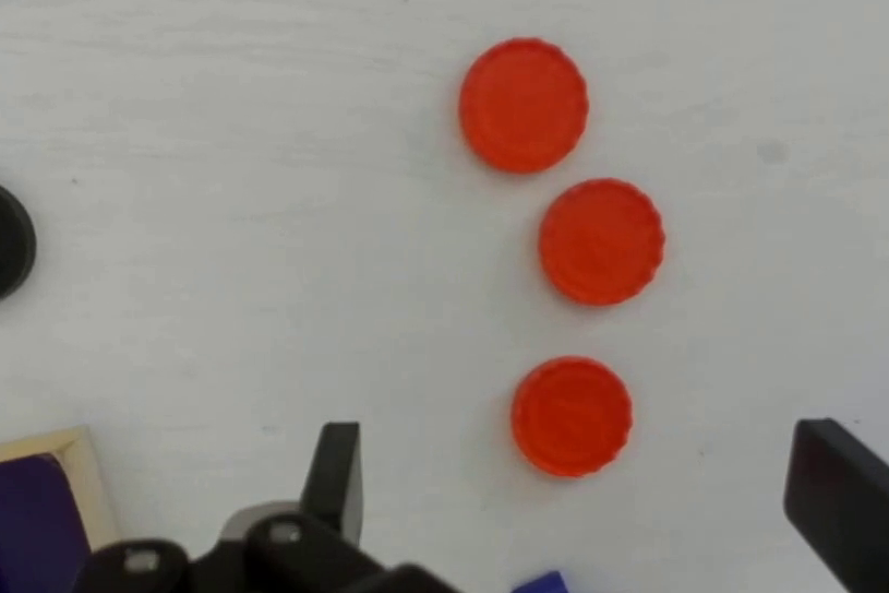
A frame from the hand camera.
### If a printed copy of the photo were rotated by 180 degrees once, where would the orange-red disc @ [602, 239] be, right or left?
left

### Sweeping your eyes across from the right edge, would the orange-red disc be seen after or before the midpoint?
before

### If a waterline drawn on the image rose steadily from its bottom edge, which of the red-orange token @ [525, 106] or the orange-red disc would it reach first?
the orange-red disc

